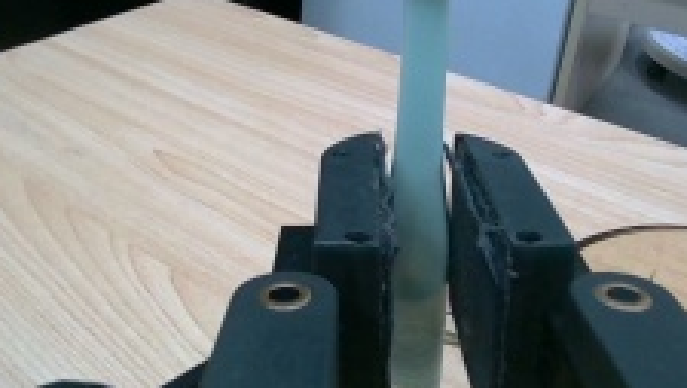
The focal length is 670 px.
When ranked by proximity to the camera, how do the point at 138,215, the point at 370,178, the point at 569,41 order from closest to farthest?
the point at 370,178 < the point at 138,215 < the point at 569,41

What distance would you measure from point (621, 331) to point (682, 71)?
6.767ft

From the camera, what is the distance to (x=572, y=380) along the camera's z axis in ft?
0.234

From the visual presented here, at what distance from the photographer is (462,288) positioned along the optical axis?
0.094 metres

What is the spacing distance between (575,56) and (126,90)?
1330 mm

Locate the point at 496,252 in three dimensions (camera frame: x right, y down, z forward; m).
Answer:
(0.019, 0.007, 0.081)

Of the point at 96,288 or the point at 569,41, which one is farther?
the point at 569,41

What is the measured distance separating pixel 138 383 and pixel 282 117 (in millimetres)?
187

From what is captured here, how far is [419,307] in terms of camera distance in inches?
4.20

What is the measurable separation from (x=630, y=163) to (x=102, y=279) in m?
0.265

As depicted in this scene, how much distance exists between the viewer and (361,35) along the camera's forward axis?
179.2 cm

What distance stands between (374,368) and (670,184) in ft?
0.985

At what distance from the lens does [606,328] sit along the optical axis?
65 mm

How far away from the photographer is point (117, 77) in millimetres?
398

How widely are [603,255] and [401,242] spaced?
5.0 centimetres

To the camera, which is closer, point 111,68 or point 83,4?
point 111,68

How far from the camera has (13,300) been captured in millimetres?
243

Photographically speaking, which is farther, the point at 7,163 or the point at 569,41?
the point at 569,41

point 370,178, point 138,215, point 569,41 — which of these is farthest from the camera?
point 569,41

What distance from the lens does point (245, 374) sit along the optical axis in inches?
2.39

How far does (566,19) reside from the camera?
1452 mm

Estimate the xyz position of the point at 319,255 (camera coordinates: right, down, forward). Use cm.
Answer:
(-0.3, 0.7, 7.8)

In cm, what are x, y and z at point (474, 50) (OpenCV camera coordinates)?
(32.4, -35.5, 161.4)
